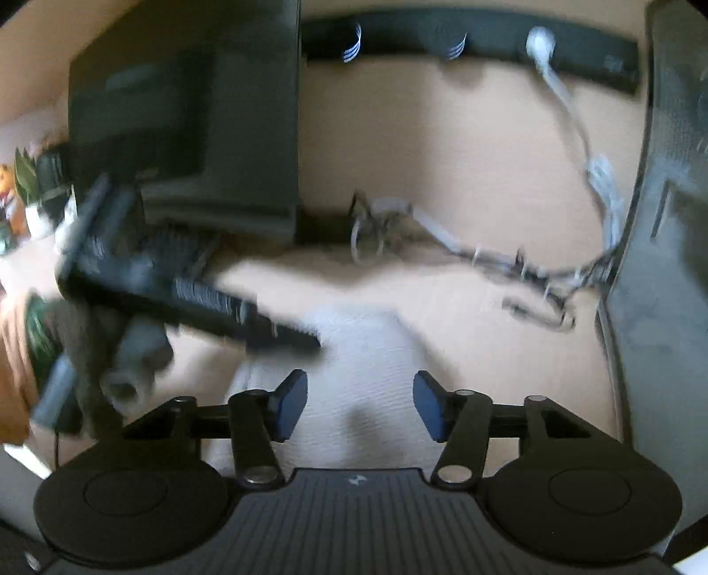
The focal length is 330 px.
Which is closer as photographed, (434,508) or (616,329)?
(434,508)

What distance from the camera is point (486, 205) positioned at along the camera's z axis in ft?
1.450

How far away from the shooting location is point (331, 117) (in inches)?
18.44

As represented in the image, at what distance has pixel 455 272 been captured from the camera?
447mm

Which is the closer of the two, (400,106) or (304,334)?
(304,334)

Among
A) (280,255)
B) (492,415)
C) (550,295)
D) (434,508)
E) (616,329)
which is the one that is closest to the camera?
(434,508)

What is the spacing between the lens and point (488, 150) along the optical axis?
1.312 ft

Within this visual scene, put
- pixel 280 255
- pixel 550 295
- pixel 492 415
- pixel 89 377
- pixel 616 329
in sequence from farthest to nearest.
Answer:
1. pixel 280 255
2. pixel 550 295
3. pixel 616 329
4. pixel 89 377
5. pixel 492 415

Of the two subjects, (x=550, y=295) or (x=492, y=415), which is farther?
(x=550, y=295)

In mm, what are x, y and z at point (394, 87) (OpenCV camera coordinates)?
(51, -312, 406)

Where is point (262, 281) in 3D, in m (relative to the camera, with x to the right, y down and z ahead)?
(-0.134, -0.028, 0.443)

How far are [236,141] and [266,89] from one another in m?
0.075

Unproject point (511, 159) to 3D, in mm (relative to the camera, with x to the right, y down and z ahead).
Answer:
(210, -196, 392)

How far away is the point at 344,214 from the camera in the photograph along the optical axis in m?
0.514

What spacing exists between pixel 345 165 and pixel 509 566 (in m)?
0.540

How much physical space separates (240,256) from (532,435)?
1.663 feet

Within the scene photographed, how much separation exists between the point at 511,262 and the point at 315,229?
30.7 cm

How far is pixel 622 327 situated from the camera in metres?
0.295

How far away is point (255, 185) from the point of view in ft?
1.149

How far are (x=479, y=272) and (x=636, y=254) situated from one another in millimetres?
225

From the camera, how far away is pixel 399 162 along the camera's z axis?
18.34 inches

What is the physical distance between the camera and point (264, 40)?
261 millimetres

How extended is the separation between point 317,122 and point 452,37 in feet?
0.848
